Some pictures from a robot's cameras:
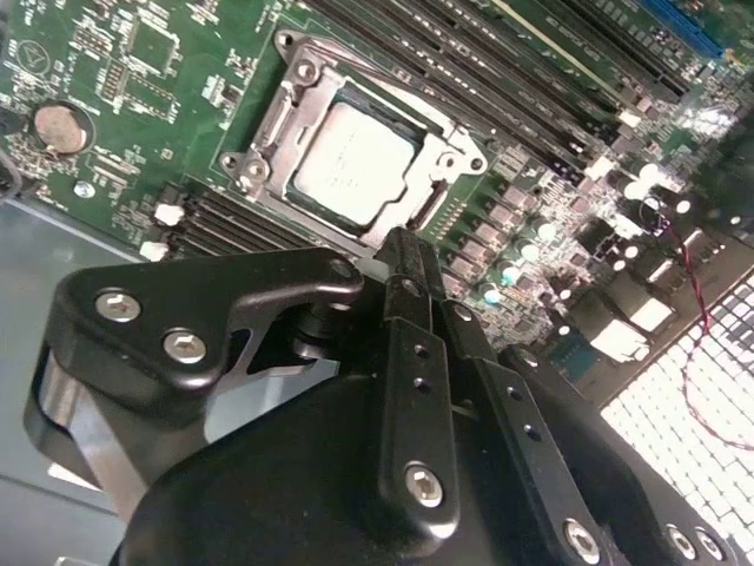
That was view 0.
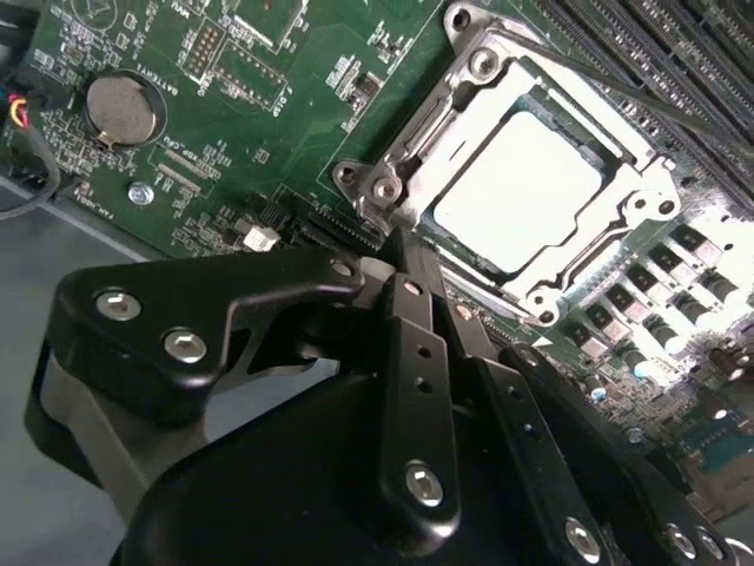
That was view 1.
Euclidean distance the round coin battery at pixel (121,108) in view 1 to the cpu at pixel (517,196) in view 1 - 126 millimeters.
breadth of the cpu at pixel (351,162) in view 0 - 43 millimeters.
